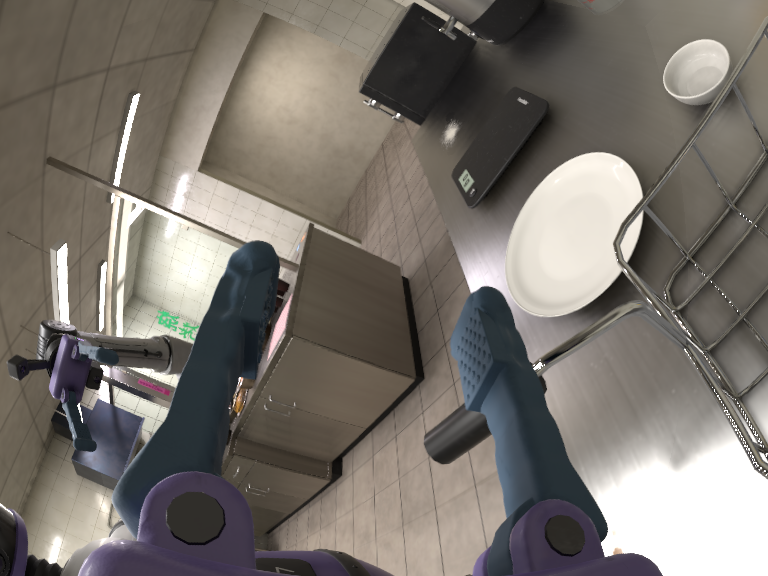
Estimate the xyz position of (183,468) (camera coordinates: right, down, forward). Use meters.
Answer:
(-0.034, 0.031, 0.055)

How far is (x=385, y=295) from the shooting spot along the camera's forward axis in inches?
104.91

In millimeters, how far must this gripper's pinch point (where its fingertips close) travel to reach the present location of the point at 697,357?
171

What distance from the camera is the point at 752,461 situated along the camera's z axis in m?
0.103

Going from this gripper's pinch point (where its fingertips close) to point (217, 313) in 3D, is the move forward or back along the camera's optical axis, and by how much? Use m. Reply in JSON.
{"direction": "back", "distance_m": 0.042}

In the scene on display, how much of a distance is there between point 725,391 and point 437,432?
0.582 feet

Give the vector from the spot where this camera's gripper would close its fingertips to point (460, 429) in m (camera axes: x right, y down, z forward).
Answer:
(0.042, 0.064, 0.042)

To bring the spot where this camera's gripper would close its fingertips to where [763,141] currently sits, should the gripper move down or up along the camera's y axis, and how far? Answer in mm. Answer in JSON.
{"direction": "up", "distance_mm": 120}

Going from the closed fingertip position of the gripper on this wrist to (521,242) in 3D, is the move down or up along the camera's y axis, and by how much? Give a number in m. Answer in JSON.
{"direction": "up", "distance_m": 0.062}

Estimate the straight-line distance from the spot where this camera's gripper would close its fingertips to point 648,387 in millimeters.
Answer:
255

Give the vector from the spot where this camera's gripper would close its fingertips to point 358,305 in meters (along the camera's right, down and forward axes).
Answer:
(-0.155, 0.105, 2.280)

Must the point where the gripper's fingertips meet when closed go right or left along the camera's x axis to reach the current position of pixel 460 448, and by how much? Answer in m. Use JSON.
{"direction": "right", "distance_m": 0.043}

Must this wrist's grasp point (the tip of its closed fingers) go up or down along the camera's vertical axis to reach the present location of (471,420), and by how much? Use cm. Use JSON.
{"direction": "down", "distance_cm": 5.8}

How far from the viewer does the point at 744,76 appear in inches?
8.47

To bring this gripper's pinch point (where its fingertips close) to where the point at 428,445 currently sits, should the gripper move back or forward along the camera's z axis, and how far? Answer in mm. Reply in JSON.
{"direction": "forward", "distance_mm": 56}

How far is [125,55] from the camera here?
6.728 feet

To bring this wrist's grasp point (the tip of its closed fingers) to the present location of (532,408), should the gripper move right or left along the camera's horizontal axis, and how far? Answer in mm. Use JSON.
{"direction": "right", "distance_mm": 43}

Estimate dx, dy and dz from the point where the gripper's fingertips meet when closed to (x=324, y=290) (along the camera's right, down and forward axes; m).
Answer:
(-0.359, 0.010, 2.208)
